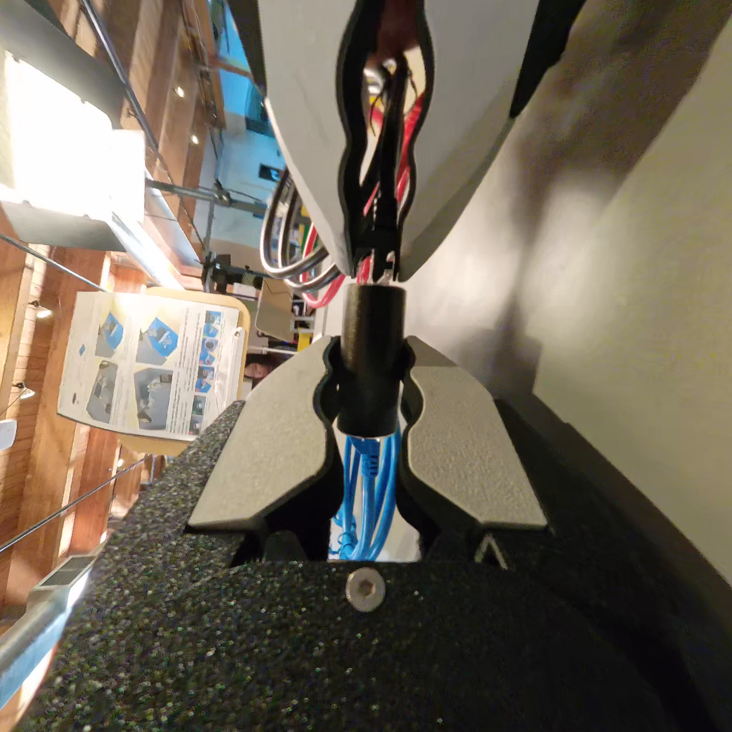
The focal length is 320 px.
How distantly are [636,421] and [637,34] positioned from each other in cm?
10.9

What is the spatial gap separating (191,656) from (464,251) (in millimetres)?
174

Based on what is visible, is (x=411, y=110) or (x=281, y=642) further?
(x=411, y=110)

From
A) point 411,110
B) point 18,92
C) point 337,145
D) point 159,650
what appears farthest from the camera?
point 18,92

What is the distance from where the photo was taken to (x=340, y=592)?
4.9 cm

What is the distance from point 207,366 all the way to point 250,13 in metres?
0.67

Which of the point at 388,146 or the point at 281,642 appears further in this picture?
the point at 388,146

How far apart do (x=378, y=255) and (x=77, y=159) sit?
83.3cm

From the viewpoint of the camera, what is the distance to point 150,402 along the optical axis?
664 mm

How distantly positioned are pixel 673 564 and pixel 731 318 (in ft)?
0.17

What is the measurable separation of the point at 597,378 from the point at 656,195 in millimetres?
48

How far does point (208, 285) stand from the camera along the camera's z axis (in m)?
1.76

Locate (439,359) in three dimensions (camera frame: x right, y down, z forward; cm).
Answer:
(2.5, -0.2, 11.2)

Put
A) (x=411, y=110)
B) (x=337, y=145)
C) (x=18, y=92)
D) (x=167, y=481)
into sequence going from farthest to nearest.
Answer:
1. (x=18, y=92)
2. (x=411, y=110)
3. (x=337, y=145)
4. (x=167, y=481)

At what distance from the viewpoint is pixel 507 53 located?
78 millimetres

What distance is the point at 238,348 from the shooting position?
0.67m

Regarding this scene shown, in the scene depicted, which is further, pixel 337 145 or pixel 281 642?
pixel 337 145

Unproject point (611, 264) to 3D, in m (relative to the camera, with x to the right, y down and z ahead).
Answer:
(0.069, -0.028, 0.091)

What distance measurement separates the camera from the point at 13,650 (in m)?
2.65

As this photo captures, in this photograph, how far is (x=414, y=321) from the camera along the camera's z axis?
0.22 metres

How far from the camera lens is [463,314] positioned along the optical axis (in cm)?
16.0

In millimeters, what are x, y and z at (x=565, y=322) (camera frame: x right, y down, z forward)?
(63, -14, 103)

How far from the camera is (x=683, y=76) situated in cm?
7.9
